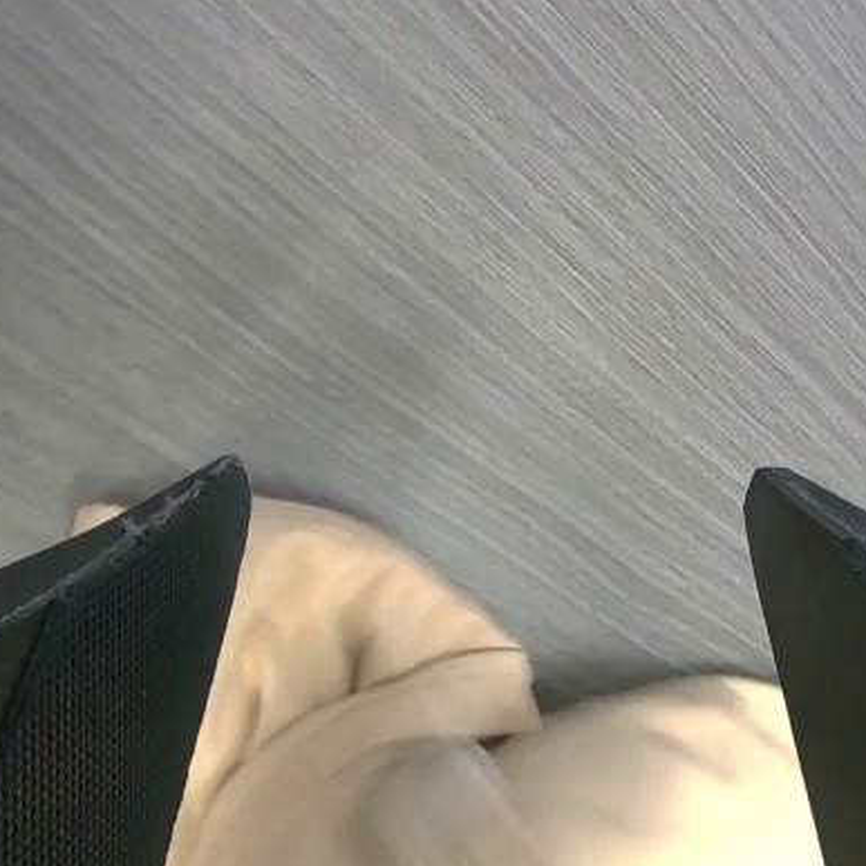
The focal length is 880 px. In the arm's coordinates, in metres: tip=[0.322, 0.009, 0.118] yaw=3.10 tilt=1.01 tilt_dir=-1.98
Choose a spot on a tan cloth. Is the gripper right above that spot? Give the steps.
Tan cloth: pixel (345, 786)
Where the gripper would land: (318, 454)
Offset right in the image ≈ 0.005 m
Offset up in the image ≈ -0.086 m
Image right, in the arm's axes = (cos(yaw), sin(yaw)) = (cos(3.10), sin(3.10)) = (-0.999, 0.042)
Image up, in the arm's axes = (-sin(yaw), cos(yaw)) = (-0.042, -0.999)
Move = offset right * image right + offset up * image up = 0.005 * (-0.999, 0.042) + (-0.086) * (-0.042, -0.999) = (-0.001, 0.086) m
Goal = tip + move = (0.322, 0.009) + (-0.001, 0.086) = (0.321, 0.095) m
Length of the move = sqrt((-0.001)^2 + 0.086^2) = 0.086 m
Lined up (within 0.02 m)? 0.086 >= 0.02, so no
